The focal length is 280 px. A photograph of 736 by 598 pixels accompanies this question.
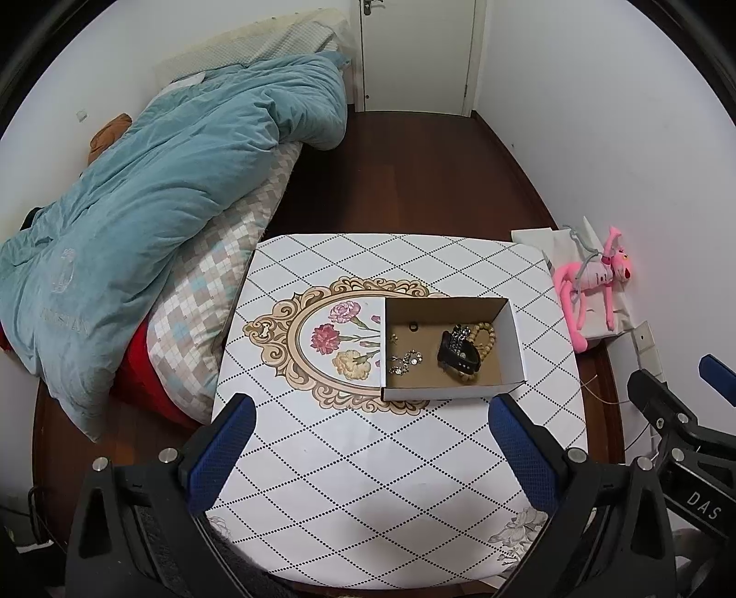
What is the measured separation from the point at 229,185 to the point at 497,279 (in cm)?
53.1

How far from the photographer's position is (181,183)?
37.9cm

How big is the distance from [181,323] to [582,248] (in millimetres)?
1133

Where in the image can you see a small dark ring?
(413, 327)

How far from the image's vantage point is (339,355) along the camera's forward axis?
39.7cm

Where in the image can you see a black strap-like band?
(458, 357)

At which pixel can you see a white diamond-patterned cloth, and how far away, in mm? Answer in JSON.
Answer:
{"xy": [368, 483], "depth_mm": 309}

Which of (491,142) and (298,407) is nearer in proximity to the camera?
(298,407)

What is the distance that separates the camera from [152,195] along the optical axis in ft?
1.136

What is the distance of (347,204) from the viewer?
1.220 m

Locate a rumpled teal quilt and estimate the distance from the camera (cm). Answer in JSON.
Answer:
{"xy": [152, 193], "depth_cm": 34.7}

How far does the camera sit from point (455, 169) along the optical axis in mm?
1369

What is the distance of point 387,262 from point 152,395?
19.80 inches

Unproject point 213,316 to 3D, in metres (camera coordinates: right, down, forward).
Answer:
(-0.270, 0.006, 0.431)

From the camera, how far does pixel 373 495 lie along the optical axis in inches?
11.86

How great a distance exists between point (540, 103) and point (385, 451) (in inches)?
61.37

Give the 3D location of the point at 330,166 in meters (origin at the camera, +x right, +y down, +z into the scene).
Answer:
(-0.218, -0.801, 1.388)

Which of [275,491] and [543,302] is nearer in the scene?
[275,491]

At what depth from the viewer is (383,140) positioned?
5.059 feet

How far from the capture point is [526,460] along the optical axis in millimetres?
74

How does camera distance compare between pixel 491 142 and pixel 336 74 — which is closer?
pixel 336 74
